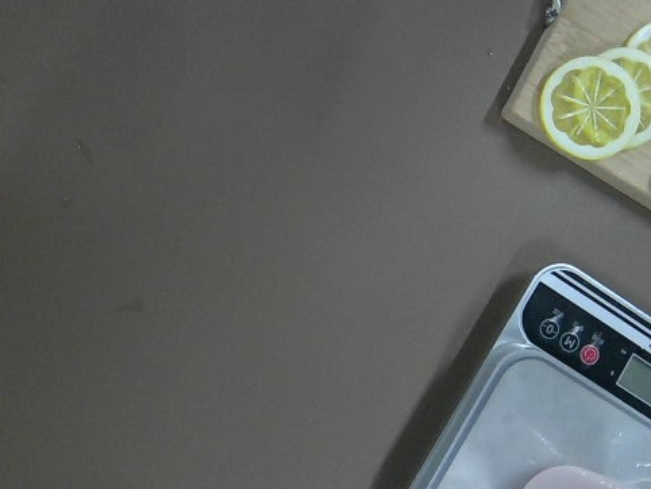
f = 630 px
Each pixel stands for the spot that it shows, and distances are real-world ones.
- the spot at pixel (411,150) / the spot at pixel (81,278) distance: 19.9cm
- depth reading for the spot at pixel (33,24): 35.2cm
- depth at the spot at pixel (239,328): 35.8cm
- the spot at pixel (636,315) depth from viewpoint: 36.0cm
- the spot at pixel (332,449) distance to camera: 36.2cm
